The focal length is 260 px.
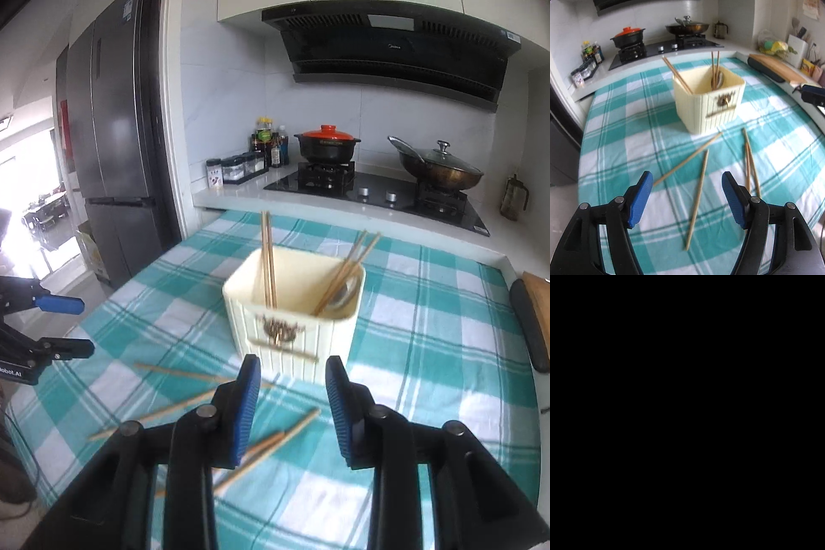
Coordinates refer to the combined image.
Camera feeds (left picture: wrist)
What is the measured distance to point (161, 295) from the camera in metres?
0.51

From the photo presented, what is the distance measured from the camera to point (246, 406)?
81 millimetres

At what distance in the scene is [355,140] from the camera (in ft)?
2.75

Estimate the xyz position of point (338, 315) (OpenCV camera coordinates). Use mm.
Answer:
(88, 55, 346)

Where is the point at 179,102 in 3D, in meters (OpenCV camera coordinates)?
(-0.329, -0.582, 0.688)

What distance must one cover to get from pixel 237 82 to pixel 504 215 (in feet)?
4.17

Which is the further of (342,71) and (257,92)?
(257,92)

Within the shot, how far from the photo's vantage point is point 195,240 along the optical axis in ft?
2.32

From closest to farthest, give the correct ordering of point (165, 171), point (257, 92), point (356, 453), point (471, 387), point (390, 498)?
point (390, 498) < point (356, 453) < point (471, 387) < point (165, 171) < point (257, 92)

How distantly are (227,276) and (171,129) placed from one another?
1.867 feet

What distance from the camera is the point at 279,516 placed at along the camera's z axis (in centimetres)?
18.8

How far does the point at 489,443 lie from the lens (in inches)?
7.99

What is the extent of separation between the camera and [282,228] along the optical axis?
2.387 ft

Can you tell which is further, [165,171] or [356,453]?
[165,171]

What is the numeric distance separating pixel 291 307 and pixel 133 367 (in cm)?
28.2

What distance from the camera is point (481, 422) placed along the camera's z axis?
0.23 metres

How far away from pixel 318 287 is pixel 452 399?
269mm

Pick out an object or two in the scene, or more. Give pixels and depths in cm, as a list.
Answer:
- metal spoon bowl (345, 295): 34.6 cm
